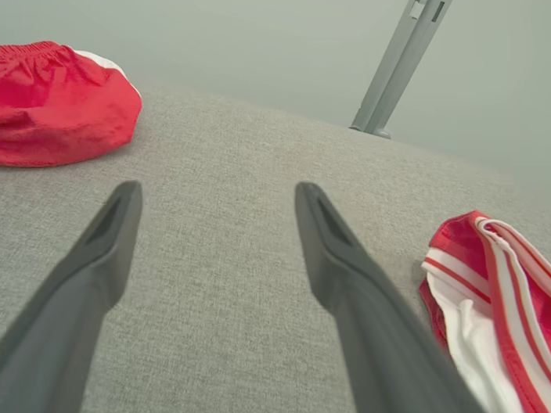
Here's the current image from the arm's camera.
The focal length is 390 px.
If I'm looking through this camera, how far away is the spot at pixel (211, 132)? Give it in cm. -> ~36.2cm.
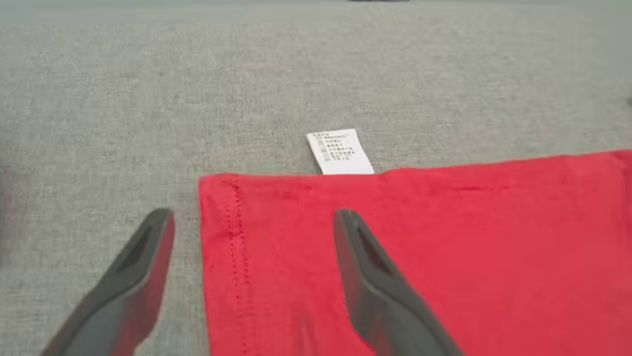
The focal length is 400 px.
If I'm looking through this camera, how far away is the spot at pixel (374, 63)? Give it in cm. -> ~26.0cm.
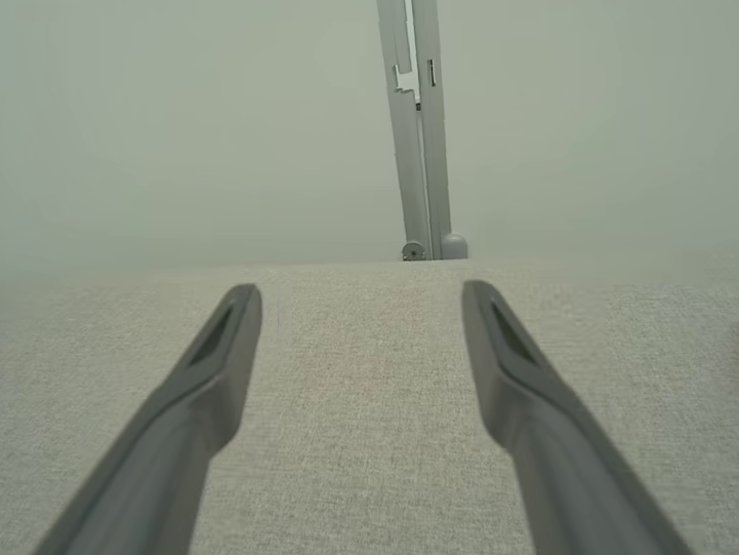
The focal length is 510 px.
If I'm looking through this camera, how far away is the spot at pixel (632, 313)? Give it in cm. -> ~35.4cm.
